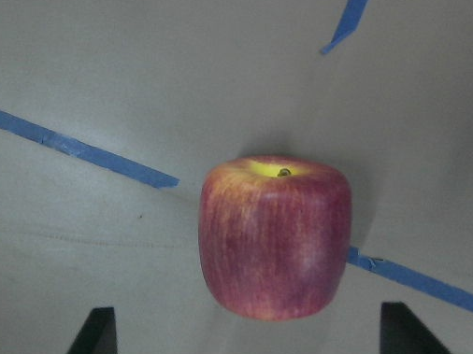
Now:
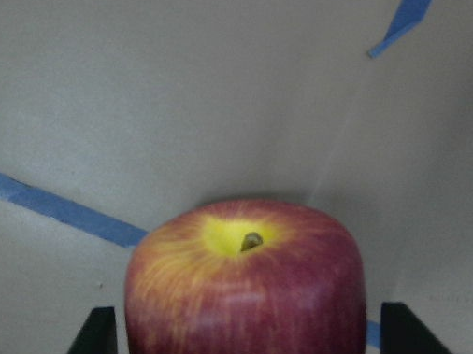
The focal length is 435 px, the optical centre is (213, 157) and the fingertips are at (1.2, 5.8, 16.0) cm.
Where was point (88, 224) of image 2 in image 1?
[132, 172]
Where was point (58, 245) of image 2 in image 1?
[111, 187]
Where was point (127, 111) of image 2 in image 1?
[159, 93]
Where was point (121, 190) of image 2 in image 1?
[155, 148]
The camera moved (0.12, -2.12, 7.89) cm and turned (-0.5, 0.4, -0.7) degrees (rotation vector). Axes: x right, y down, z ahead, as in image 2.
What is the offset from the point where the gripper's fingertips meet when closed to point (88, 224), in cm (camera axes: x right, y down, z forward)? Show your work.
Same point in image 1: (132, 172)
Lens distortion: small
Without the rotation = (132, 172) rotated by (0.5, -0.4, 0.7) degrees = (129, 167)
Disparity in y = 167 - 224 = -57 px
Pixels from centre = 167 - 157 = 10 px
Depth = (focal length * move down - pixels from centre * move ahead) / disparity = (435 * (-2.12) - 10 * 7.89) / (-57) = (-922.2 - 78.9) / (-57) = -1001.1 / (-57) = 17.6 cm
Right of the camera = (x - centre x) * depth / focal length = (88 - 213) * 17.6 / 435 = -5.1 cm
Down from the camera = (y - centre y) * depth / focal length = (224 - 157) * 17.6 / 435 = 2.7 cm
Offset = (right, down, depth) - fingertips = (-5.1, 2.7, 17.6) - (1.2, 5.8, 16.0) = (-6.3, -3.1, 1.6) cm
Is that point where the fingertips would close? no
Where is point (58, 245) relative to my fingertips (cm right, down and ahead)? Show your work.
Same point in image 1: (111, 187)
Lens distortion: small
Without the rotation = (111, 187) rotated by (0.5, -0.4, 0.7) degrees = (108, 182)
Disparity in y = 182 - 245 = -63 px
Pixels from centre = 182 - 157 = 25 px
Depth = (focal length * move down - pixels from centre * move ahead) / disparity = (435 * (-2.12) - 25 * 7.89) / (-63) = (-922.2 - 197.25) / (-63) = -1119.45 / (-63) = 17.8 cm
Right of the camera = (x - centre x) * depth / focal length = (58 - 213) * 17.8 / 435 = -6.3 cm
Down from the camera = (y - centre y) * depth / focal length = (245 - 157) * 17.8 / 435 = 3.6 cm
Offset = (right, down, depth) - fingertips = (-6.3, 3.6, 17.8) - (1.2, 5.8, 16.0) = (-7.5, -2.2, 1.8) cm
Is that point where the fingertips would close? no
